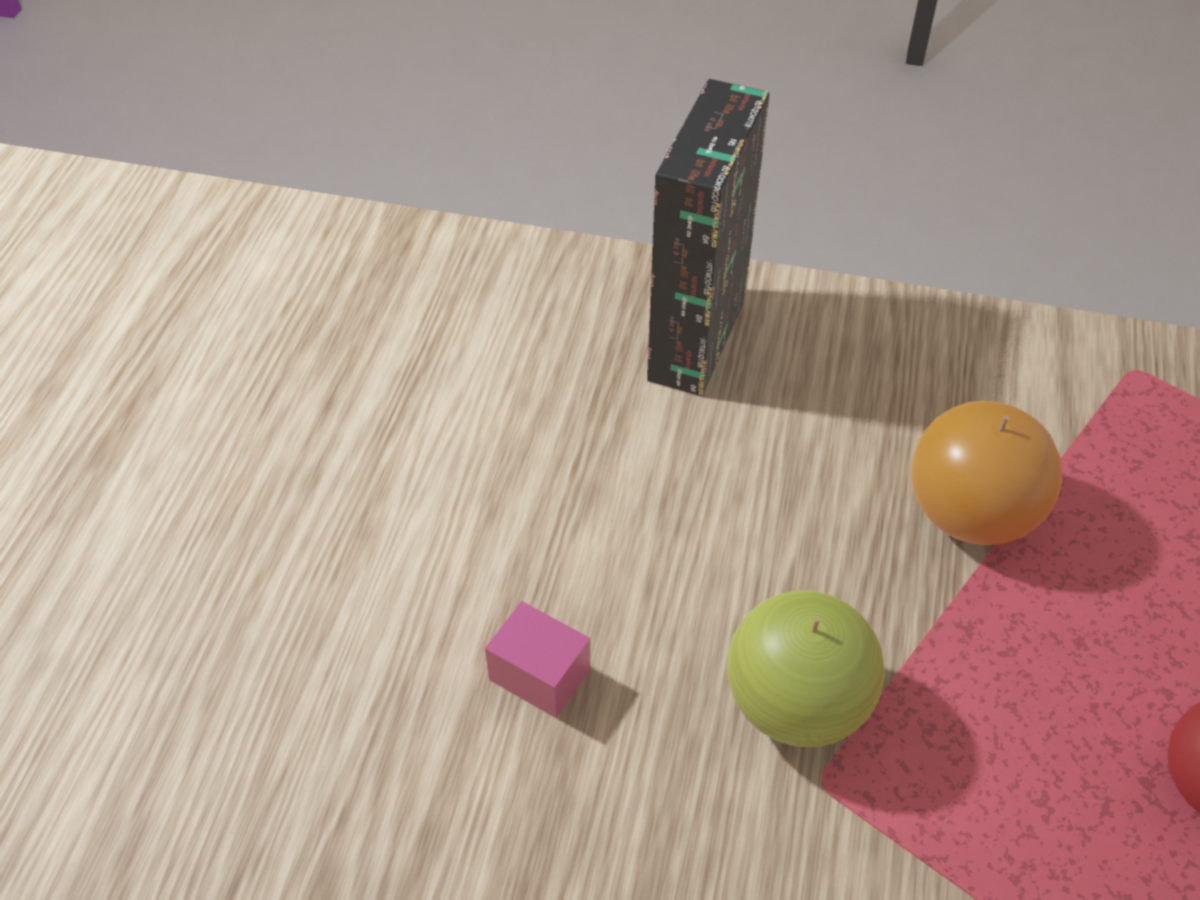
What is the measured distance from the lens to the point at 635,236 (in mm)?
2226

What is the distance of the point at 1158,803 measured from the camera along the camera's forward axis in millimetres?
632

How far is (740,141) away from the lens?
69.7 centimetres

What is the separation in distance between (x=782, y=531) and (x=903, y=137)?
72.21 inches

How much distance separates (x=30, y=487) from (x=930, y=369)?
551 millimetres

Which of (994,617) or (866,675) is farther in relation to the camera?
(994,617)

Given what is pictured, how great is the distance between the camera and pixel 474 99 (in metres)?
2.47

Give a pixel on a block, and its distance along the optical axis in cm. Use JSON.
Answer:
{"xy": [538, 658], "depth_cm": 64.7}

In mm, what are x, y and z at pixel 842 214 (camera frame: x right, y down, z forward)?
(426, -413, 2262)

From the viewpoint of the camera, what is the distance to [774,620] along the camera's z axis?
2.033ft

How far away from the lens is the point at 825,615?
2.028ft

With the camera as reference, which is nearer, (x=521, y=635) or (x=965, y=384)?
(x=521, y=635)

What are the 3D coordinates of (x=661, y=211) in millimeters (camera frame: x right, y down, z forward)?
(33, -129, 698)

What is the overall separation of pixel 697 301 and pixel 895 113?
73.24 inches

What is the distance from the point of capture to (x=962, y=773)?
0.64 m

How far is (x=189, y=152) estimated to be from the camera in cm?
237.1

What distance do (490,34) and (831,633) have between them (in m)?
2.23

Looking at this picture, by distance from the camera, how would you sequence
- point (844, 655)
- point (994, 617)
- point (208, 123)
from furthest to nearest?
point (208, 123) → point (994, 617) → point (844, 655)
